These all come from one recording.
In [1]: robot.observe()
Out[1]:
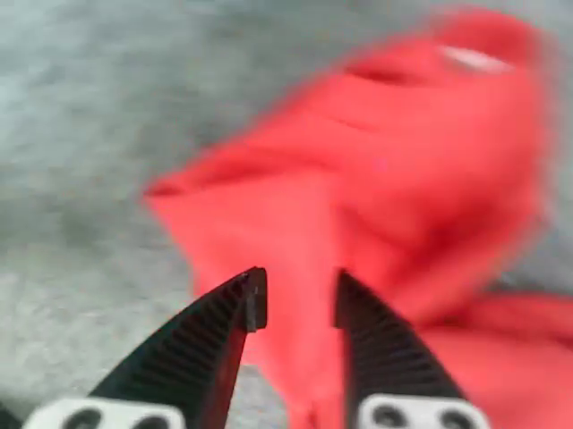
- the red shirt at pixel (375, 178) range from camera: 173 millimetres
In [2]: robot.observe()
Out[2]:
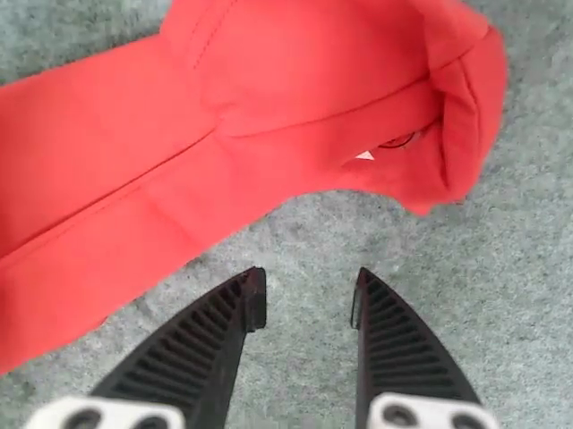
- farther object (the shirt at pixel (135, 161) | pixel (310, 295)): pixel (310, 295)
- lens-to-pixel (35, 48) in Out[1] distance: 158 millimetres
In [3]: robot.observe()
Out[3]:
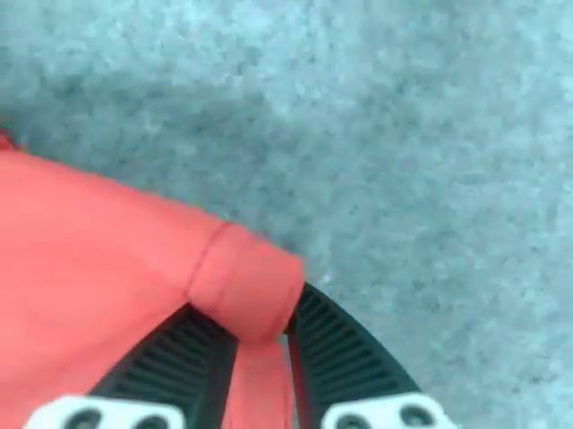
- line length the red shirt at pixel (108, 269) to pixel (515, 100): 139 millimetres
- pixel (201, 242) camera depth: 112 millimetres
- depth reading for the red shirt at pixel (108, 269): 117 millimetres
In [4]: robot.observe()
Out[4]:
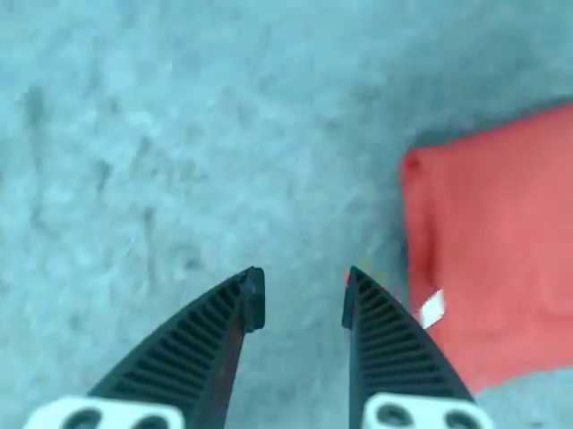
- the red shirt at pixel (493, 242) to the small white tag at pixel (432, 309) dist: 47 millimetres
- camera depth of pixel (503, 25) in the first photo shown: 144 millimetres
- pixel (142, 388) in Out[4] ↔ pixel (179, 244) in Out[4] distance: 164 millimetres
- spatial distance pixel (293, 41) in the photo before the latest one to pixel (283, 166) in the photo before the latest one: 39 millimetres
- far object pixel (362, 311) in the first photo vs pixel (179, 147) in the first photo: pixel (179, 147) in the first photo
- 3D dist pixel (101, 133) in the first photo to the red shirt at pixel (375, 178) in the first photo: 118 millimetres
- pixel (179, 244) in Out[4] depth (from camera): 236 millimetres
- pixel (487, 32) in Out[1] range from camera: 148 millimetres
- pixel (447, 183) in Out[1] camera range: 172 millimetres
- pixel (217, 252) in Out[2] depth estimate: 203 millimetres
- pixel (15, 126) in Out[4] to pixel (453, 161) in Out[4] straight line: 228 millimetres
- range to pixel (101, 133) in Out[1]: 172 millimetres
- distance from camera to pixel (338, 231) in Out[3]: 136 millimetres
